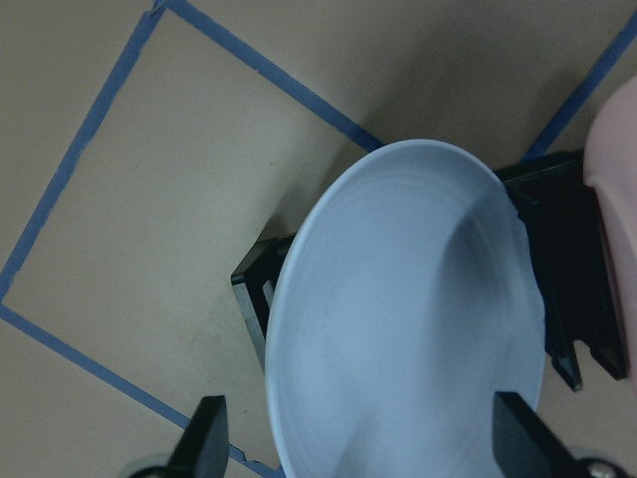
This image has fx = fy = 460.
Determine the distance from the spot at pixel (466,306) to the spot at pixel (490,160). Use inches. Use a full sentence.
The spot at pixel (466,306) and the spot at pixel (490,160) sit about 3.6in from each other.
How far is the spot at pixel (370,340) away from the spot at pixel (515,67), in inches? Use a full sentence.
The estimated distance from the spot at pixel (515,67) to the spot at pixel (370,340) is 7.0in.
For the log: distance between the spot at pixel (561,51) and the spot at pixel (153,382), in inches? Use a full sentence.
Taking depth into account, the spot at pixel (561,51) and the spot at pixel (153,382) are 13.3in apart.
